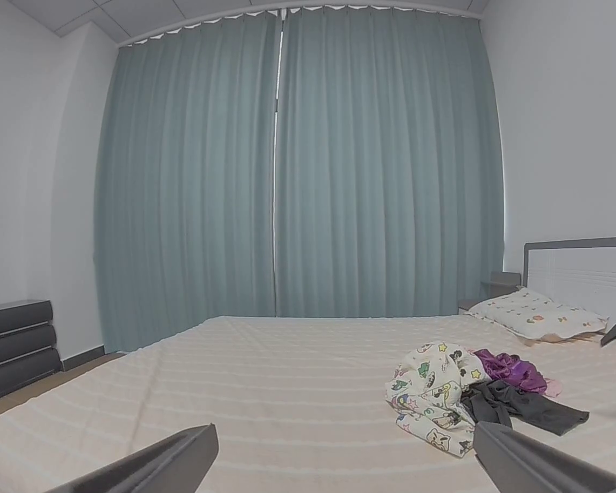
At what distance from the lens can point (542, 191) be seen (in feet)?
4.41

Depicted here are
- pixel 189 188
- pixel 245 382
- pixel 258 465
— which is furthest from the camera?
pixel 189 188

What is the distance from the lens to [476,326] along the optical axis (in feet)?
3.92

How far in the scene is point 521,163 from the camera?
156.0 cm

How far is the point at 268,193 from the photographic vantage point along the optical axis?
6.608ft

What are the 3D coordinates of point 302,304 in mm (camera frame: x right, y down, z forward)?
(-41, 403, 1950)

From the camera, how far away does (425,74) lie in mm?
1917

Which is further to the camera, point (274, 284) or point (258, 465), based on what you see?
point (274, 284)

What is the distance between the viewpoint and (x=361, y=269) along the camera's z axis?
6.283ft

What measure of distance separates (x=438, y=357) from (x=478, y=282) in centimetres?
152.1

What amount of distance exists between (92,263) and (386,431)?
2632 mm

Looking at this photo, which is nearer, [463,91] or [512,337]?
[512,337]

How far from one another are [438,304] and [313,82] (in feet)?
6.17

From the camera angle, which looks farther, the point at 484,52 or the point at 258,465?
the point at 484,52

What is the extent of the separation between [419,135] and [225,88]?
59.91 inches

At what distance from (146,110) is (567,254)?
3154 mm

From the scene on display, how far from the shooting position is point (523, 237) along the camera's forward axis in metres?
1.54

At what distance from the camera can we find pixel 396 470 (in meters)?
0.34

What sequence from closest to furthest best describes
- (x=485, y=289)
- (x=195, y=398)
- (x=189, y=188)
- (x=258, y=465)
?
(x=258, y=465)
(x=195, y=398)
(x=485, y=289)
(x=189, y=188)

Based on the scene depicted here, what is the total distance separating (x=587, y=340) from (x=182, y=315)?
8.277 ft

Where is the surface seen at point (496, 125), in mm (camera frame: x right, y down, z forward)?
(1410, -995, 1830)

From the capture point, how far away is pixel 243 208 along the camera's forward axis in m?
2.04

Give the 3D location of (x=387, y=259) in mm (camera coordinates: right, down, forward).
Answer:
(548, 86, 1899)
